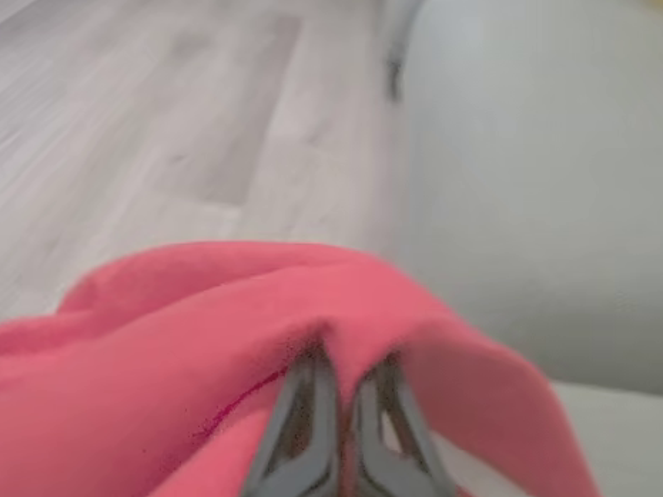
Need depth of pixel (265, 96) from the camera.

171.1 centimetres.

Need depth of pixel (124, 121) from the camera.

146.9 centimetres.

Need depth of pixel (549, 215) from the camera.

63.8 centimetres.

